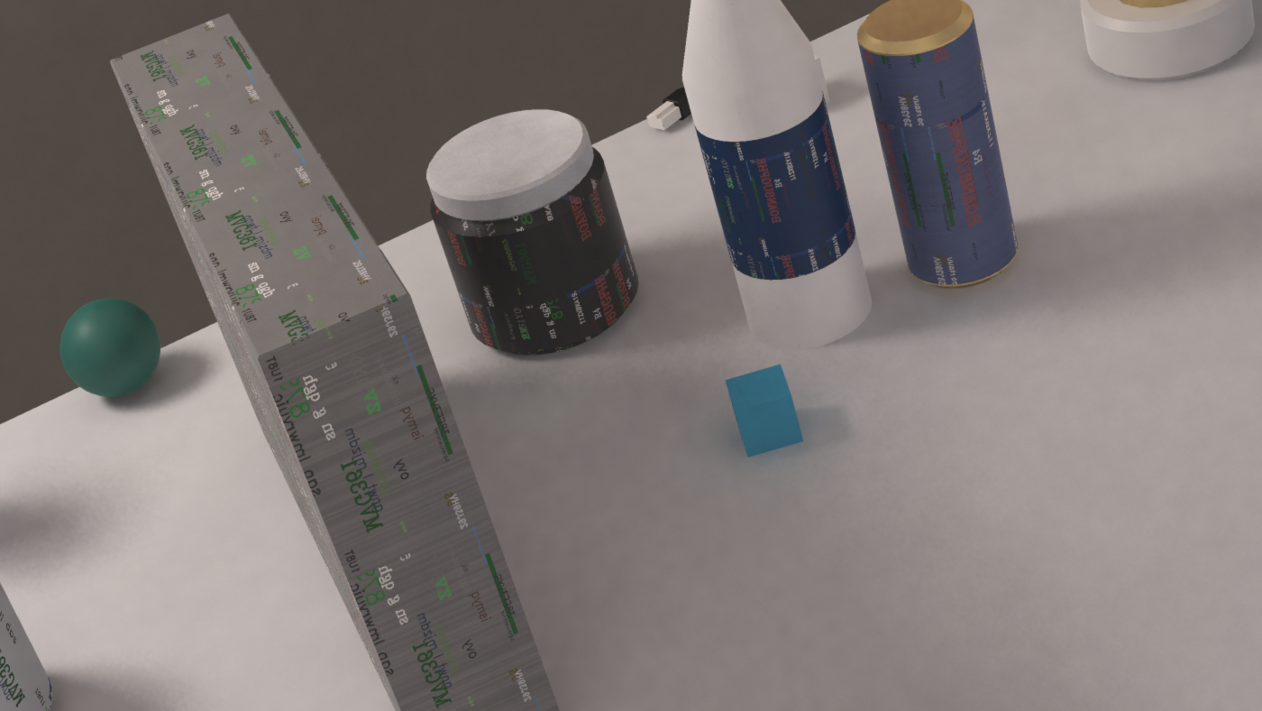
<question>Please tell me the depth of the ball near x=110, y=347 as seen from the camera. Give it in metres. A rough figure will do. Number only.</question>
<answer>1.25</answer>
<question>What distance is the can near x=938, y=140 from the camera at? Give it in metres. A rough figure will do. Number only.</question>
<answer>1.12</answer>
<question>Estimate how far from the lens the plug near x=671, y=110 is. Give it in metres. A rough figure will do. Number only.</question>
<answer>1.37</answer>
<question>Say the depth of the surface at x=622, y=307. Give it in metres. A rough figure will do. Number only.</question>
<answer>1.21</answer>
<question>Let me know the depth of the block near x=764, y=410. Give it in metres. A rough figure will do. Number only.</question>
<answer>1.09</answer>
